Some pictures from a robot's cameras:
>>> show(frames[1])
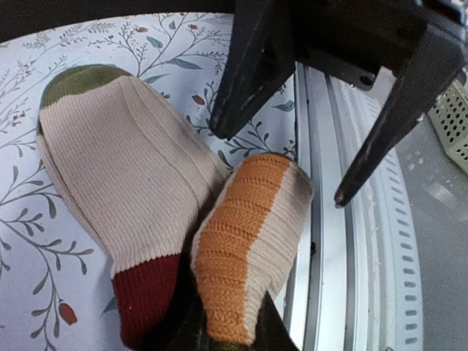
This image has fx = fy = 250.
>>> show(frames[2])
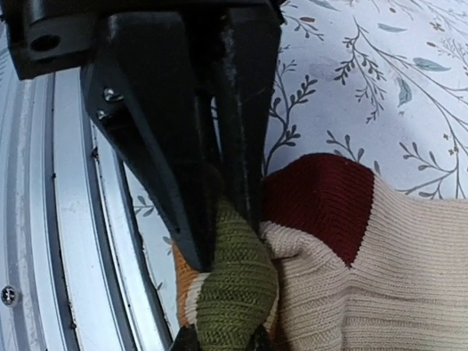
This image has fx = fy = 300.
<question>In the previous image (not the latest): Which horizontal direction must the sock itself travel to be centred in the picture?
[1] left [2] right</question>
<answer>[2] right</answer>
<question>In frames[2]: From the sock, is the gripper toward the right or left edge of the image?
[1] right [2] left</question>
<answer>[2] left</answer>
